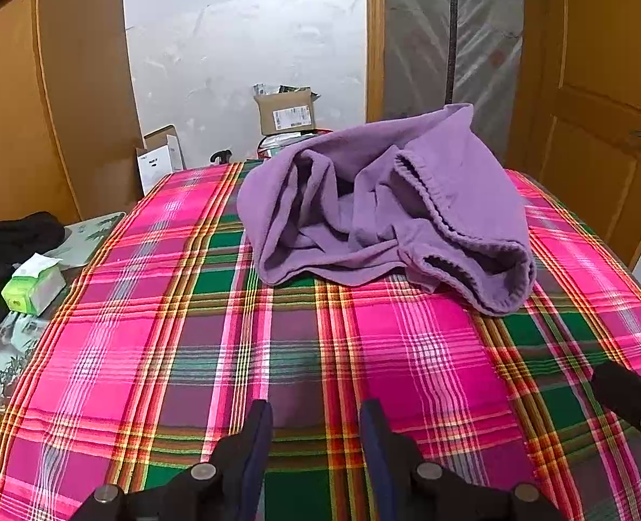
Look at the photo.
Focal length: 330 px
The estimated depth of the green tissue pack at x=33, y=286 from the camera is 430 millimeters.
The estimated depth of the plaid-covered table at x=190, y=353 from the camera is 231 millimeters.
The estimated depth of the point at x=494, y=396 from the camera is 193 millimeters.
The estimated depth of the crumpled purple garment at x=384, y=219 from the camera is 296 millimeters.
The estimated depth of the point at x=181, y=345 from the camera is 238 millimeters.
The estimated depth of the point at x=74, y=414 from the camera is 179 millimeters.
